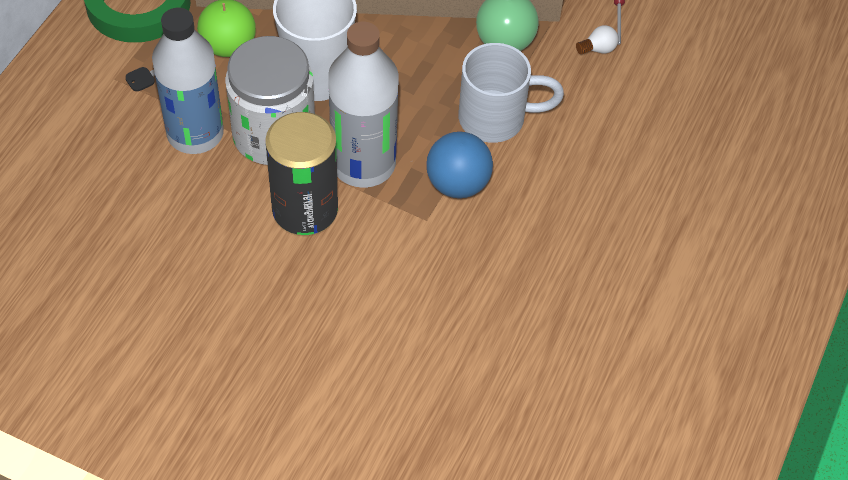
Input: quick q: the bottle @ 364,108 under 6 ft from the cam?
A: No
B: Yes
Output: B
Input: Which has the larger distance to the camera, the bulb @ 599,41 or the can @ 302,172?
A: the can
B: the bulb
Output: B
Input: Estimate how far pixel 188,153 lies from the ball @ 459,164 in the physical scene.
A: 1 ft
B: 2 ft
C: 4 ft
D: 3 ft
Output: A
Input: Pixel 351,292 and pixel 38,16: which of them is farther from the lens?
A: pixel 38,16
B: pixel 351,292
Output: A
